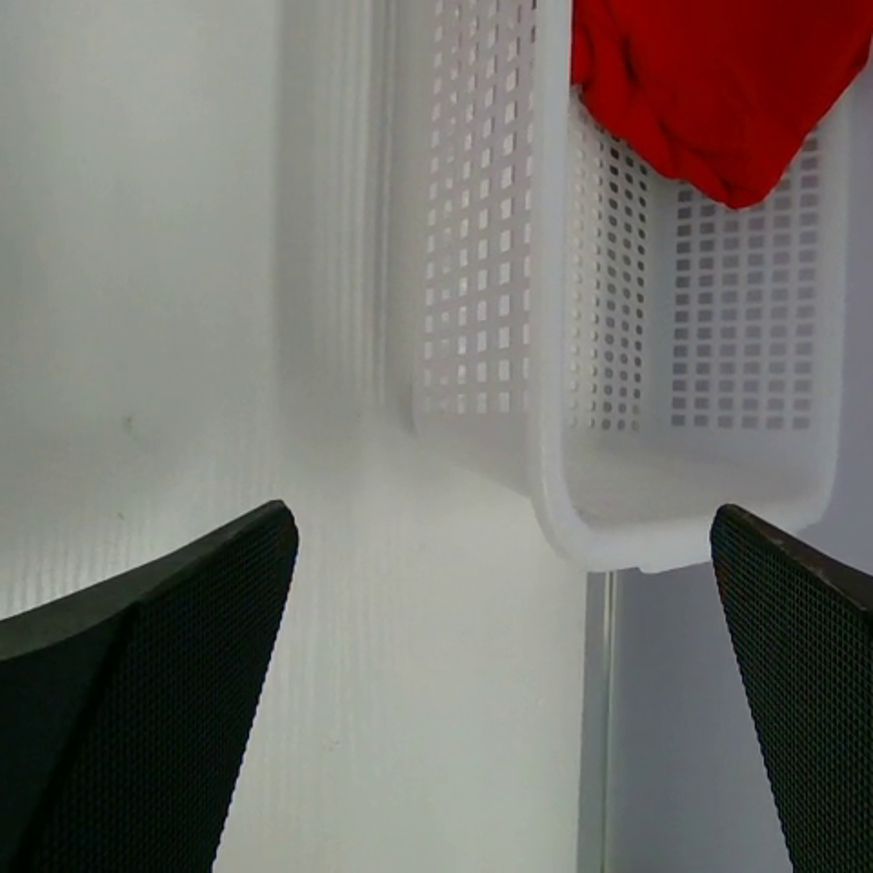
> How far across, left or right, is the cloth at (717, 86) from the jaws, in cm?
I need to move sideways to line up with the cloth at (717, 86), and the move is 10.8 centimeters right.
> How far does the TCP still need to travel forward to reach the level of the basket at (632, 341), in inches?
Projected onto the approach axis, the distance from the fingertips to the basket at (632, 341) comes to 8.8 inches.
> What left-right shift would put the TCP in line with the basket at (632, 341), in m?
To be in line with the basket at (632, 341), the fingertips should slide 0.071 meters right.
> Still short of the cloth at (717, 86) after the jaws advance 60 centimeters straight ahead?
no
